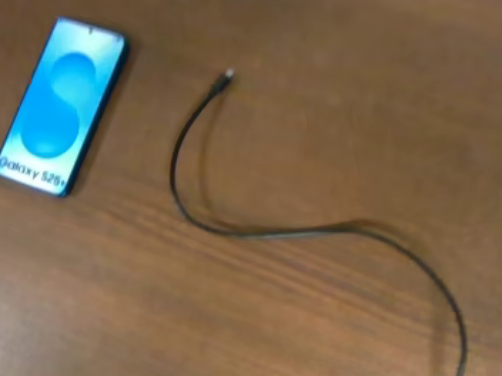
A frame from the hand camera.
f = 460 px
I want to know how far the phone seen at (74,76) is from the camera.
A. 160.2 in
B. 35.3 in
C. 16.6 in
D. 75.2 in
C. 16.6 in
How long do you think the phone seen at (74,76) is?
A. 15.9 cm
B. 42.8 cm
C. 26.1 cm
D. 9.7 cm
A. 15.9 cm
